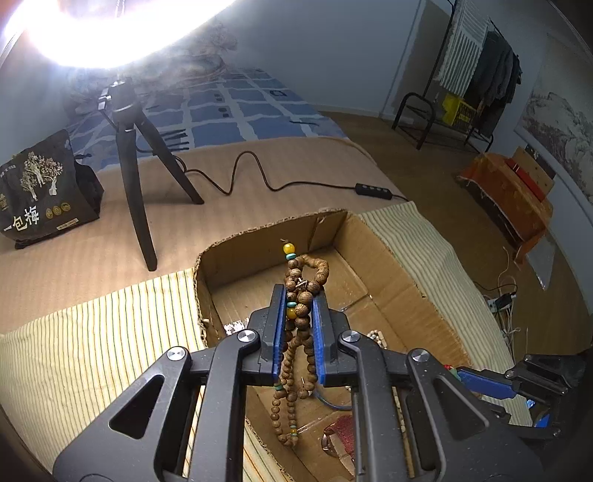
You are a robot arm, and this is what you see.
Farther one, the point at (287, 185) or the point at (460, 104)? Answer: The point at (460, 104) lies farther out.
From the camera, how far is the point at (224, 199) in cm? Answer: I'd estimate 31.9 centimetres.
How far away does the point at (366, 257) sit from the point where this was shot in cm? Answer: 24.0 centimetres or so.
